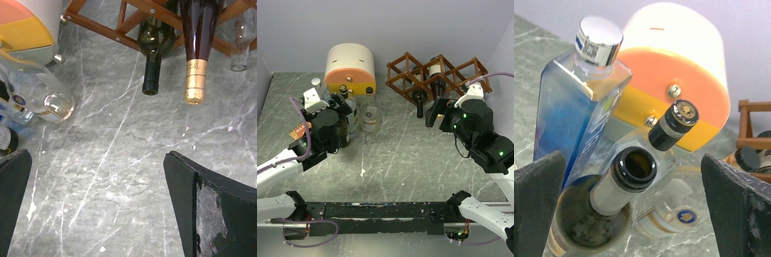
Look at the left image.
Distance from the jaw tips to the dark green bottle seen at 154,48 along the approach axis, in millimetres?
Close to 309 millimetres.
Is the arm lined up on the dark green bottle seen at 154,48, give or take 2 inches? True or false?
false
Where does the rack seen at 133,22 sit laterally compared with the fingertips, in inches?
It's 2.2 inches right.
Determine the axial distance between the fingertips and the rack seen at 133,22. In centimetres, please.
Around 34.3 centimetres forward.
